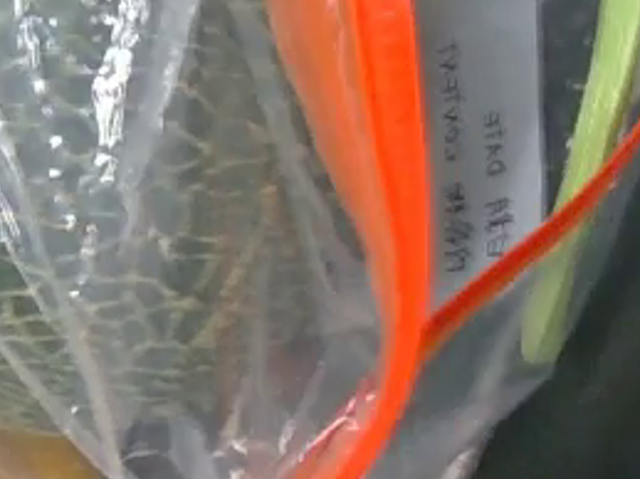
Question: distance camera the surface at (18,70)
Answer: about 13.0cm

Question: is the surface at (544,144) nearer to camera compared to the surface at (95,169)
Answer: no

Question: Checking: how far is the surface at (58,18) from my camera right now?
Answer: about 12.9cm

